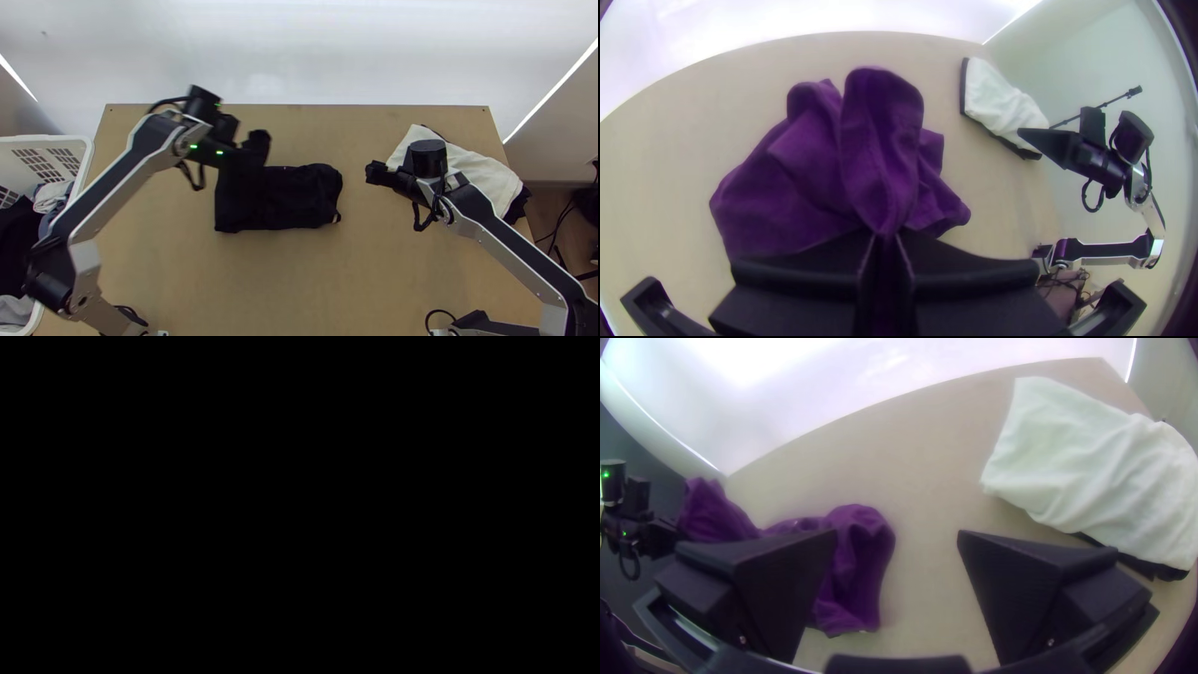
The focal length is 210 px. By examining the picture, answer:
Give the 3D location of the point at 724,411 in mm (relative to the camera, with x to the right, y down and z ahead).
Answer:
(-602, -240, 525)

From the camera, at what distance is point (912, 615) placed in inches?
8.23

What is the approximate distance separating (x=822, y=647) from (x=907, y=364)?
1.879ft

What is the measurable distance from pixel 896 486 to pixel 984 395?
0.690ft

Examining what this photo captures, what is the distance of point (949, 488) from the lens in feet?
0.876

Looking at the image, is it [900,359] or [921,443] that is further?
[900,359]

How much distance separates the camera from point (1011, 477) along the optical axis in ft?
0.641

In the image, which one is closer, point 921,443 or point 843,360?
point 921,443

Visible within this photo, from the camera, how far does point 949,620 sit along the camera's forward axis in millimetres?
191

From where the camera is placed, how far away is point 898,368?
0.456 m

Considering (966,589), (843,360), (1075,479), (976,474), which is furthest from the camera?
(843,360)

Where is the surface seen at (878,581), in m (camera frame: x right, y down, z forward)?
(-0.025, 0.125, 0.241)

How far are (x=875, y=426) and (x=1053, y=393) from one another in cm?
29.8

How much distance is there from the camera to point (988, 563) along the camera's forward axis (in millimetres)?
78

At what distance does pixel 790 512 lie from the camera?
376mm

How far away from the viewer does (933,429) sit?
32.5 centimetres

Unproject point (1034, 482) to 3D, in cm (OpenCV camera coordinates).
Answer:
(13.1, 0.2, 17.7)

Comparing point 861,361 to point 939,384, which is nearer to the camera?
point 939,384

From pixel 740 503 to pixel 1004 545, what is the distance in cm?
67.1

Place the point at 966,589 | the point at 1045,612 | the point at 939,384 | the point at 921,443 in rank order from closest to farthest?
the point at 1045,612, the point at 966,589, the point at 921,443, the point at 939,384

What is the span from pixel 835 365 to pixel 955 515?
1.431 feet

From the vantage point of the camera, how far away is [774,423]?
1.961 feet

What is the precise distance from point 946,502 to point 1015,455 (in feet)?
0.337
